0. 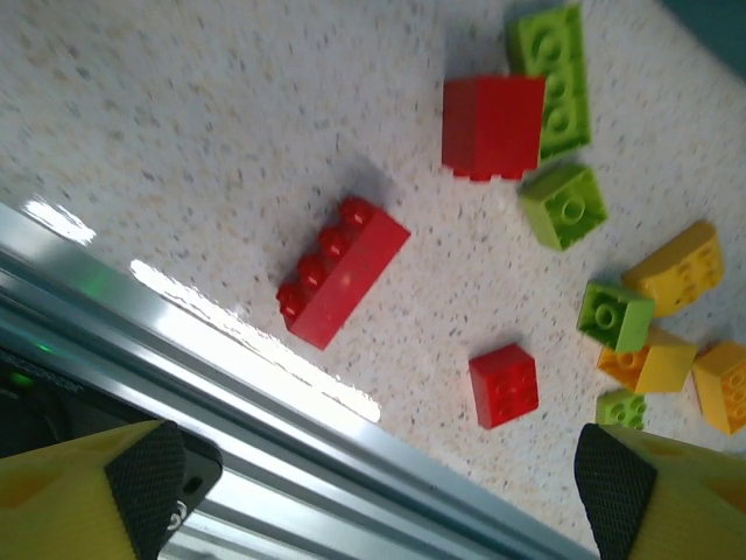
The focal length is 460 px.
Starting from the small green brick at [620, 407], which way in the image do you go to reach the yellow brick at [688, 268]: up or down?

Up

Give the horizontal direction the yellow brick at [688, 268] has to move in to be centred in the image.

Left

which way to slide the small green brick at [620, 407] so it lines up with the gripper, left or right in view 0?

Left

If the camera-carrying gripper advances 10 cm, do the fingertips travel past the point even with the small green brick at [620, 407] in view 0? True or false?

False

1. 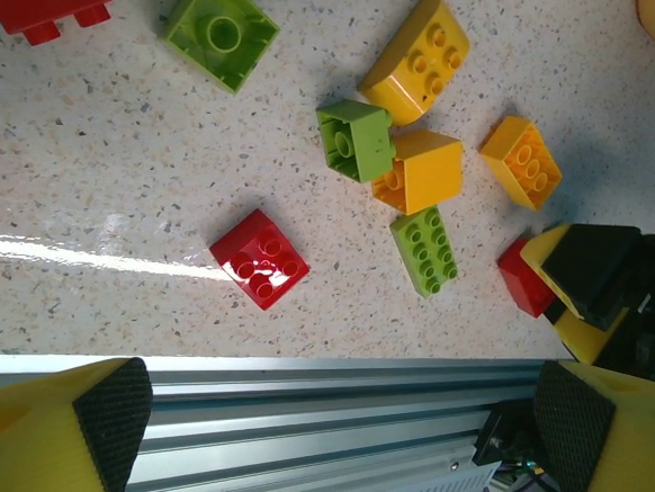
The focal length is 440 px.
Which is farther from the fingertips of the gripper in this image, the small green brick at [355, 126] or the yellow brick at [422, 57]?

The yellow brick

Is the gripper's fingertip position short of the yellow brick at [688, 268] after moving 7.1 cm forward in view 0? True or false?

True

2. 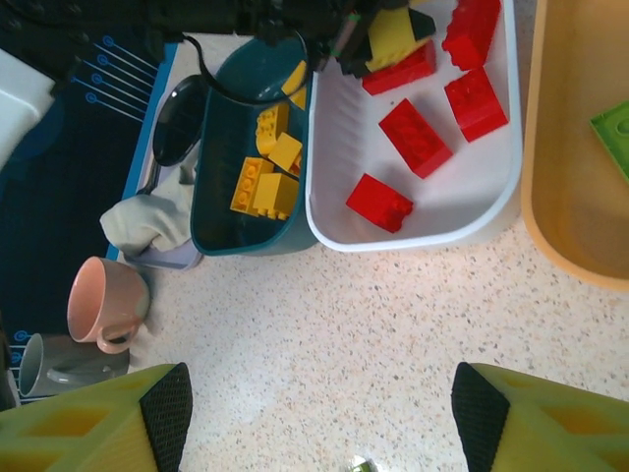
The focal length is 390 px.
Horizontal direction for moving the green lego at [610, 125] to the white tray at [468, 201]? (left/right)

Left

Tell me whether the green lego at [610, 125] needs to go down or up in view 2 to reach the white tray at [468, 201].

Down

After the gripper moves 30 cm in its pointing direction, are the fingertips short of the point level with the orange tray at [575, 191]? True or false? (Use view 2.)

False

